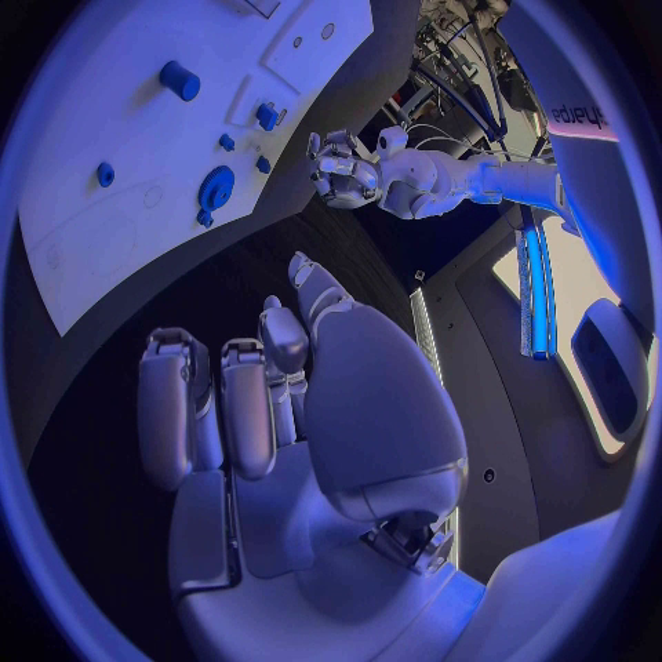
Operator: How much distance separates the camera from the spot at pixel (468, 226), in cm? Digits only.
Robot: 218.0
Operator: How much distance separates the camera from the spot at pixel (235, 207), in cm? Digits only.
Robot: 30.0
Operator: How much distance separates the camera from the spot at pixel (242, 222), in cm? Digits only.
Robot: 37.9
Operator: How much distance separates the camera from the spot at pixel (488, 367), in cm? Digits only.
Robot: 131.1
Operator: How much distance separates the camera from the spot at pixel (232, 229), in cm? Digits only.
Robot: 36.2
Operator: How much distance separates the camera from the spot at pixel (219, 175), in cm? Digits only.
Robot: 19.0
